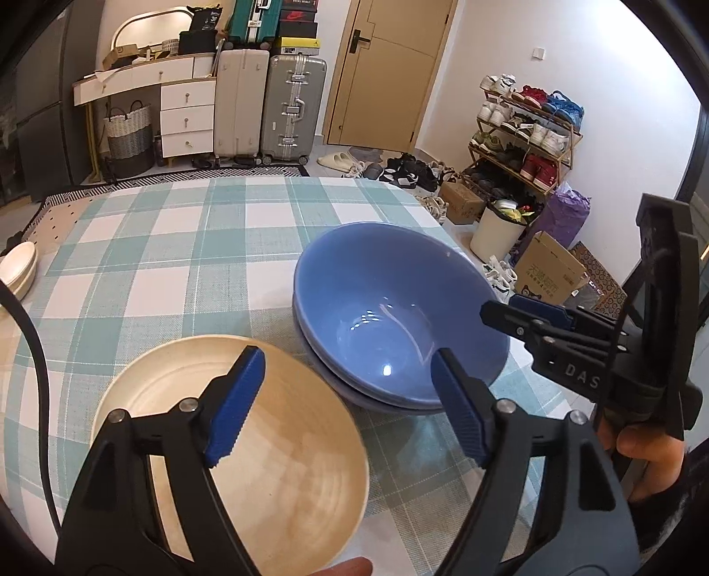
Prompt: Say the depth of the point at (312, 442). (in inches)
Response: I'd estimate 8.9 in.

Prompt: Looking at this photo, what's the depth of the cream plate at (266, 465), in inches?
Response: It's 8.0 in away.

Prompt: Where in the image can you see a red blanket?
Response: I can't tell, because I don't see any red blanket.

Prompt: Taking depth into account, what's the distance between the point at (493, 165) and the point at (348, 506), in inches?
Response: Roughly 97.9 in.

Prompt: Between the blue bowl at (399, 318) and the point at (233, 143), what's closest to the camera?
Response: I'd say the blue bowl at (399, 318).

